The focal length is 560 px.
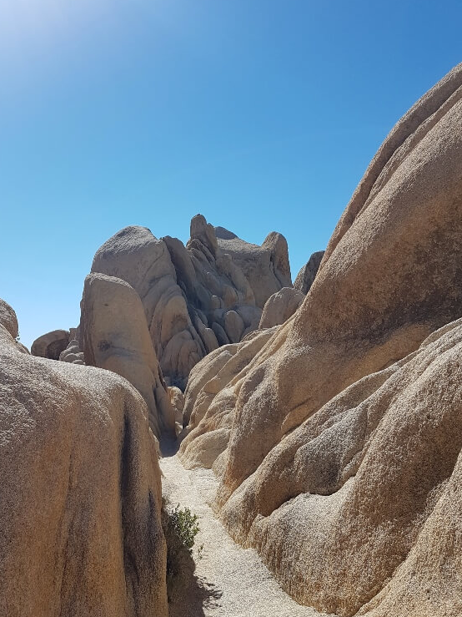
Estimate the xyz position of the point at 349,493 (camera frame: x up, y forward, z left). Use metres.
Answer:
(-1.63, 4.93, -1.04)

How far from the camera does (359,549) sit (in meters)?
4.48

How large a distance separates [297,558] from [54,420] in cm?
292

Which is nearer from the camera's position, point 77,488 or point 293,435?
point 77,488

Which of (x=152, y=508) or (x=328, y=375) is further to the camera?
(x=328, y=375)

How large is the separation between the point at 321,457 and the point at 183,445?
392 inches

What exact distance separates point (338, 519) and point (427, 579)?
129 cm

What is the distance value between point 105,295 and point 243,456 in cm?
1058

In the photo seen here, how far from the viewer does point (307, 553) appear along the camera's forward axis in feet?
17.0

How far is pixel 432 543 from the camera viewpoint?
371 centimetres

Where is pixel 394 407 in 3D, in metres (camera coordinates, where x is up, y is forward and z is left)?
(-0.86, 4.90, -1.42)

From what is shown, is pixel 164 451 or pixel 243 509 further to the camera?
pixel 164 451

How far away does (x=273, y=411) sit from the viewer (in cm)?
798

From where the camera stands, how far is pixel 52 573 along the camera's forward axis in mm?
3475

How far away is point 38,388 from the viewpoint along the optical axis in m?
3.86

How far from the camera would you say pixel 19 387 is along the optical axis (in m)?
3.74

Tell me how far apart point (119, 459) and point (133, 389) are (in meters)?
1.45

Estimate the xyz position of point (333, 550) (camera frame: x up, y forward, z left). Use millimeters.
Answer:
(-2088, 4783, -889)

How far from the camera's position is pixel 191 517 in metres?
7.68

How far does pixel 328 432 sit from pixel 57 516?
10.9 feet

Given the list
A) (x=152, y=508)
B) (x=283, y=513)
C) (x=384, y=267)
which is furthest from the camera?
(x=384, y=267)

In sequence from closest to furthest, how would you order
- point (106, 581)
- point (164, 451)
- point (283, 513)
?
point (106, 581) → point (283, 513) → point (164, 451)

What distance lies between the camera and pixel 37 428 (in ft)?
11.9
